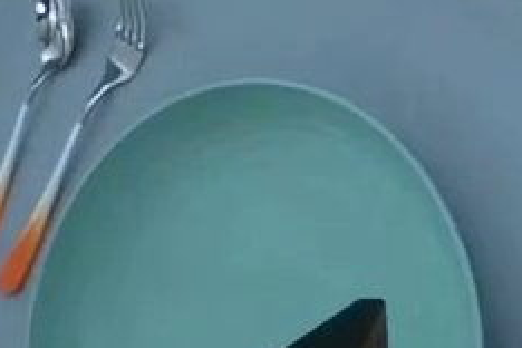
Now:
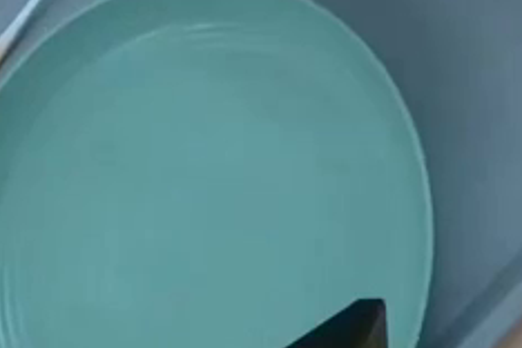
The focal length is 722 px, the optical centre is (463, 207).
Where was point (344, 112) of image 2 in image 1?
[366, 182]
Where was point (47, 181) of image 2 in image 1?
[114, 313]
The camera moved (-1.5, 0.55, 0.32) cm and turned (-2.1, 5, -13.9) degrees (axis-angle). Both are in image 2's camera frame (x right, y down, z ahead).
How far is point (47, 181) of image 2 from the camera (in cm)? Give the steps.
Same point in image 1: (114, 313)
Lens distortion: small
Without the rotation = (114, 313) rotated by (2.1, -5, 13.9) degrees = (21, 192)
Disparity in x = 21 − 47 = -26 px
Pixels from centre = 21 − 463 = -442 px
Depth = (focal length × move right − pixels from centre × move ahead) / disparity = (722 × (-1.5) − (-442) × 0.32) / (-26) = (-1083 − (-141.44)) / (-26) = -941.56 / (-26) = 36.2 cm
